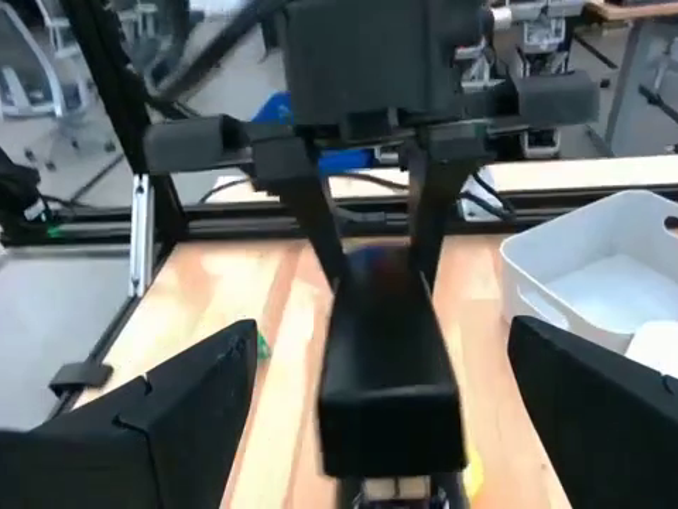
Tell me if pixel [293, 289] is beyond 9 inches from the camera. Write 1 for yes and 0 for no. -> 1
What's the length of the vector from pixel [123, 214] to pixel [496, 204]? -> 21.2 inches
Need depth of pixel [117, 470] from the camera. -> 2.0 inches
Find the distance between pixel [661, 126] and the camera. -> 104.6 inches
